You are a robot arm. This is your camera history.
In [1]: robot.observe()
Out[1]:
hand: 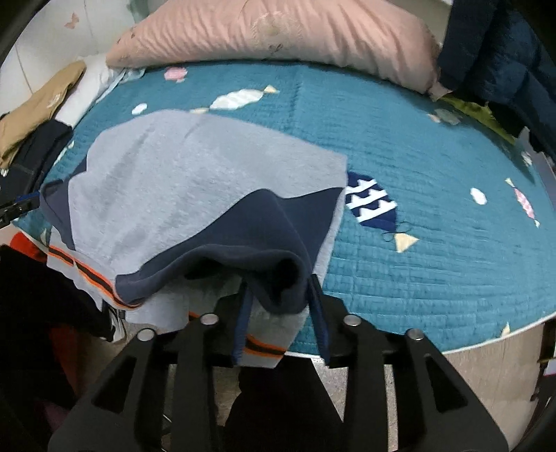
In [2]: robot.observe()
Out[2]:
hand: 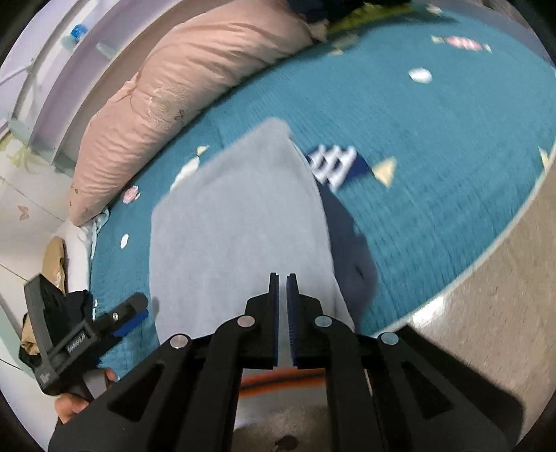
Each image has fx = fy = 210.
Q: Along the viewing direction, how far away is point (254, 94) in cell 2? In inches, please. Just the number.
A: 16.5
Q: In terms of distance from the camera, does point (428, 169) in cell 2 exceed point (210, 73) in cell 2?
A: Nope.
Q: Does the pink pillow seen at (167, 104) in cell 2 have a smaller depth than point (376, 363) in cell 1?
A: Nope.
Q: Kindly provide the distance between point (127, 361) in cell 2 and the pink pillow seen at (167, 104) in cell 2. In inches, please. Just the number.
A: 23.3
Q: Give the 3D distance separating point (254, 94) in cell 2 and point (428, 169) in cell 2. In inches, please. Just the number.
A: 15.8
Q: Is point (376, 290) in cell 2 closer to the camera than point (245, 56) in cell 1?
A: Yep.
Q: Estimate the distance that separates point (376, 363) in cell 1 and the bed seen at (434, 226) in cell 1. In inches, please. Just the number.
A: 10.2
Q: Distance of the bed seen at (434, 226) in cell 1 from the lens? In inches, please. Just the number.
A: 9.2
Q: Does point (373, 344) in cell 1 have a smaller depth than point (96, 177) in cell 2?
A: Yep.
